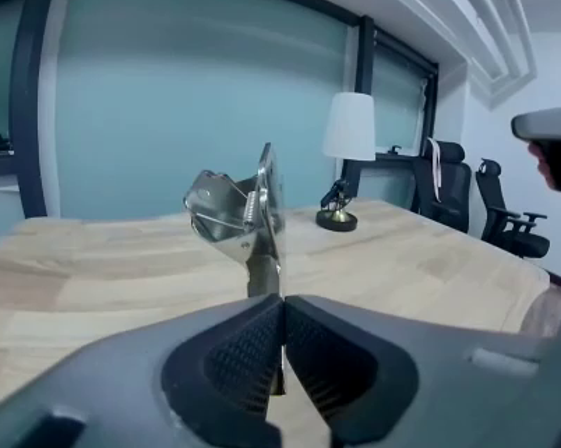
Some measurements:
distance point 152,88 and point 147,263
Measure in centimeters. Reply in plain English. About 76.5 cm, straight-line.
Point 295,110: less than 200 cm from camera? Yes.
Not the pixel distance, the real one: how far is point 472,177 from point 293,237 (centimeters)? Reply in plain English. Somewhere around 189.3 cm.
How far is point 193,258 from me, looking through this camera (centimeters)? Reply in plain English. Maybe 42.3 cm.
Camera distance of point 147,263 (centimeters)? Reply in plain English. It's 38.8 cm away.
Tell which is farther away: point 152,88 or point 293,237. Reply in plain English. My answer is point 152,88.
Between point 335,20 and point 472,177, how much farther out is the latter (centimeters)? Reply in plain English. About 56.7 cm.
Distance of point 193,258 relative to point 295,110 (centimeters)? Reply in plain English. approx 92.5 cm
